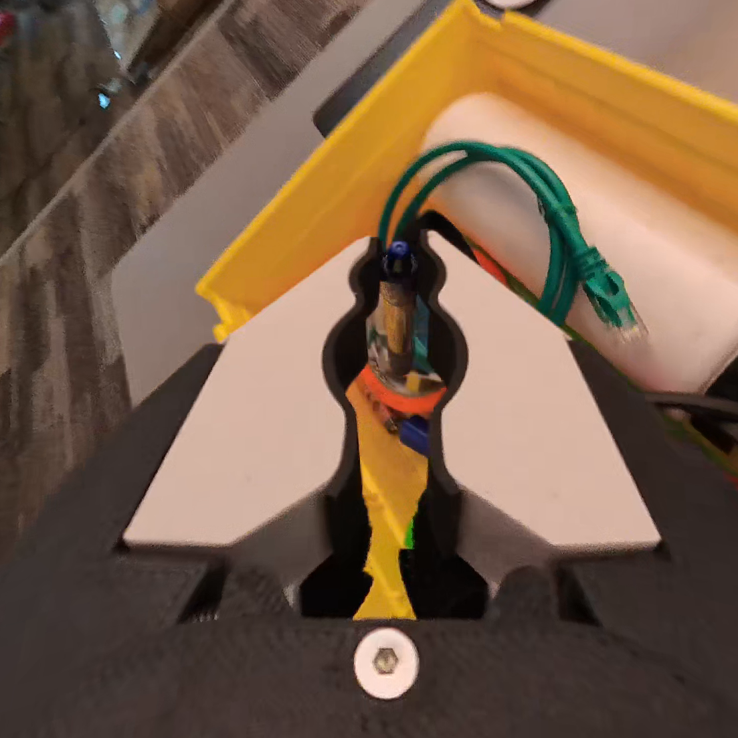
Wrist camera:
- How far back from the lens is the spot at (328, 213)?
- about 0.298 metres
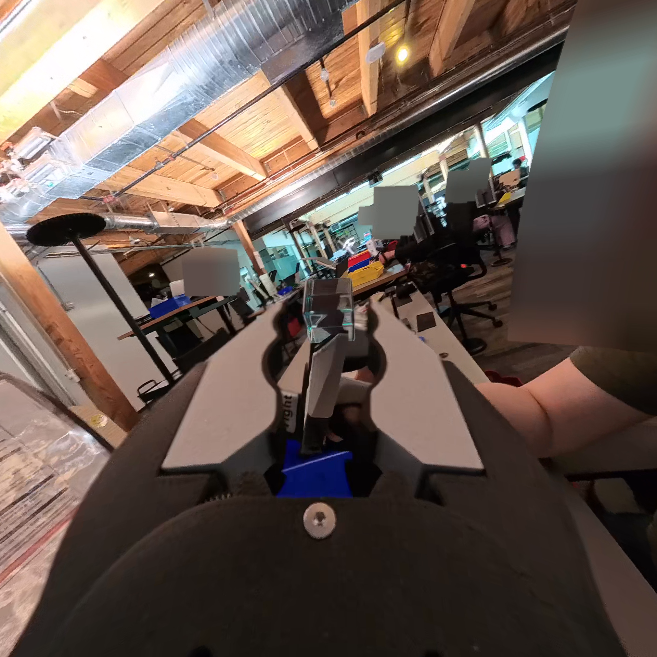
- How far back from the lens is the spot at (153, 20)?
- about 2.352 metres
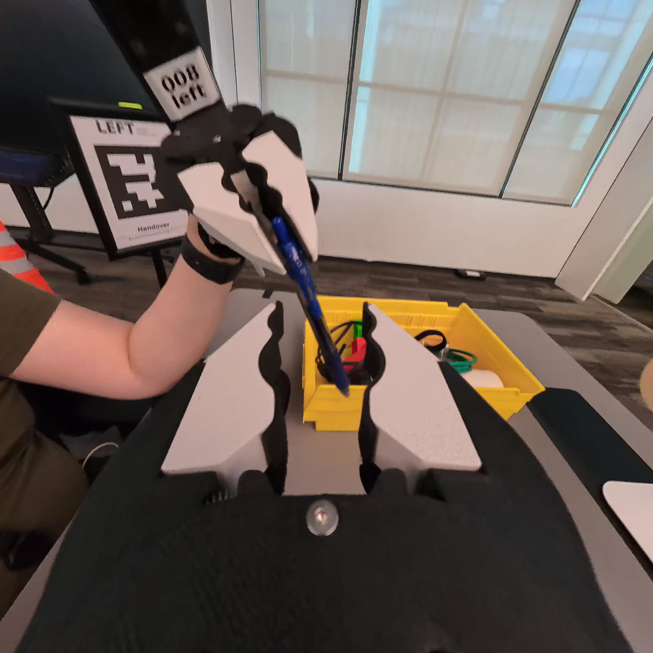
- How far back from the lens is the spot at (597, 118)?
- about 2.292 metres
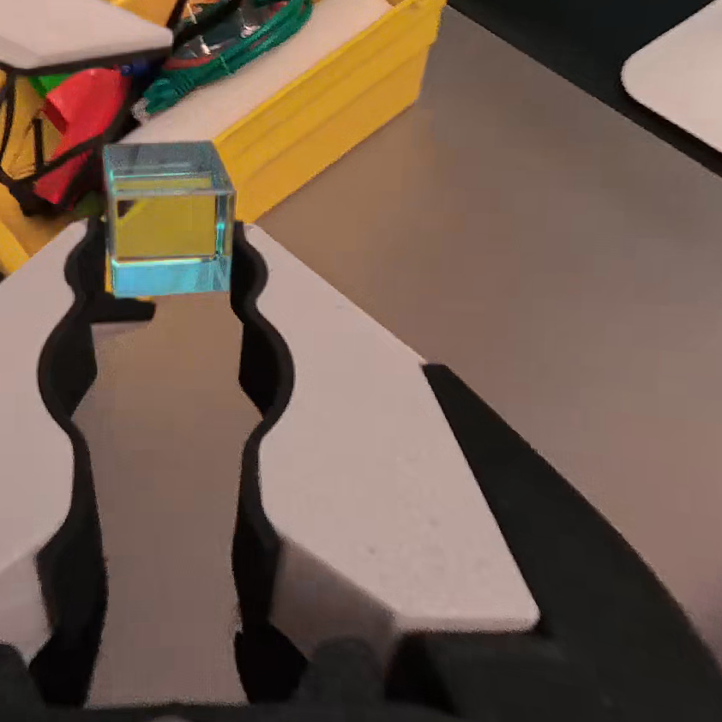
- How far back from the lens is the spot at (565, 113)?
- about 0.465 metres
